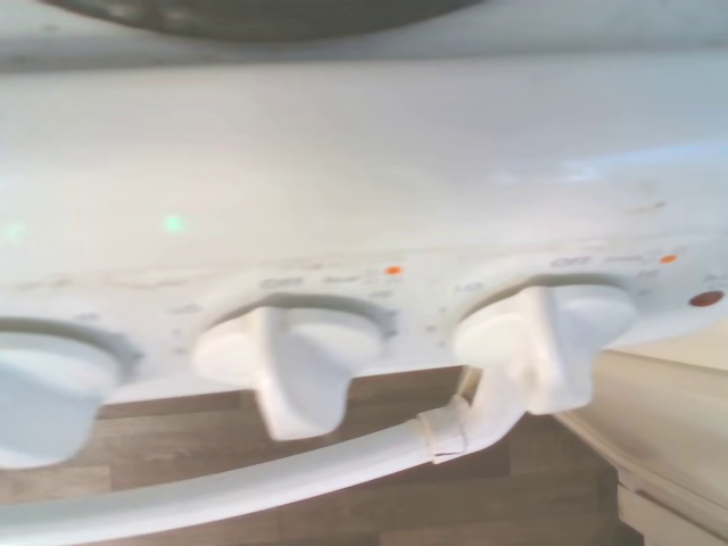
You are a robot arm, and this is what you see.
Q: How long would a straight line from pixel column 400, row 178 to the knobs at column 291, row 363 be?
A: Estimated: 2.1 in.
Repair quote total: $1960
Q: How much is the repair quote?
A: The repair quote is $1960.
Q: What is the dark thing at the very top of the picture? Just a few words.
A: Part of a stove burner
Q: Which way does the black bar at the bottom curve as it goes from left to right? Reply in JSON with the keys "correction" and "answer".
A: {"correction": "The bar is white, not black.", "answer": "It curves upward toward the right."}
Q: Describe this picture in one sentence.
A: A close, slightly blurry view from above of the front of a white stove with white control knobs, small lights, and a white bar below them, over a brownish-grey floor.
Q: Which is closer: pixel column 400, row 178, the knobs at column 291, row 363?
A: Pixel column 400, row 178 is the nearer one.
